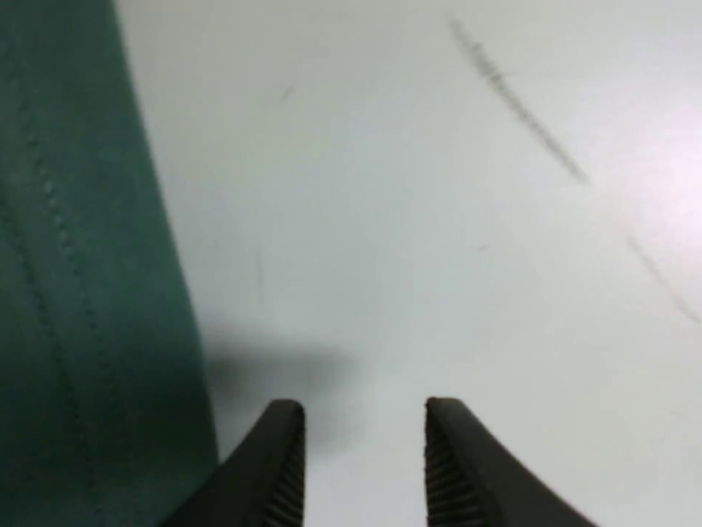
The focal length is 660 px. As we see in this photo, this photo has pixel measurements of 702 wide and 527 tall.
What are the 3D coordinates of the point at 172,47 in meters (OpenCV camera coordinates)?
(-0.028, -0.034, 0.105)

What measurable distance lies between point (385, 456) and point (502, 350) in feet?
0.109

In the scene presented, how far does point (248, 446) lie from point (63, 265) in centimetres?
4.5

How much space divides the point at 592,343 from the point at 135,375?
9.4 centimetres

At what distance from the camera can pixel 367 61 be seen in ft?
0.371

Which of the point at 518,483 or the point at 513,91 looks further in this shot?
the point at 513,91

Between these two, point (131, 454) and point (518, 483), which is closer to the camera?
point (518, 483)

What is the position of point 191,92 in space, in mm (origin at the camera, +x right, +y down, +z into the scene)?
(-26, -28, 108)

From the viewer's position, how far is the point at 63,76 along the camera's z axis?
0.339 feet

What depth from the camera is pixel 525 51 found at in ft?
0.393

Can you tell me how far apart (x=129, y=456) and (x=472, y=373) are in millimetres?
70

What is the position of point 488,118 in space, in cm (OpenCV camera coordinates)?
(2.5, -2.6, 12.2)

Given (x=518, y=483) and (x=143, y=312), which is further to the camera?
(x=143, y=312)

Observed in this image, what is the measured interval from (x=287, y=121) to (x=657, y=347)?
0.096 m

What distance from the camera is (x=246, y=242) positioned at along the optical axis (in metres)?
0.118

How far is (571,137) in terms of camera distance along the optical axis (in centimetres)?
12.7

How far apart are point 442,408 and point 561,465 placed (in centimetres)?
5.8

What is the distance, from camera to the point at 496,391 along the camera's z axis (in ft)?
0.461

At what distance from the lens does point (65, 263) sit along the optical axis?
111 mm

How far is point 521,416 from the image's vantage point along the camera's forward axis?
0.472 feet

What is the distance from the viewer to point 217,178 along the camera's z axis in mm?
113
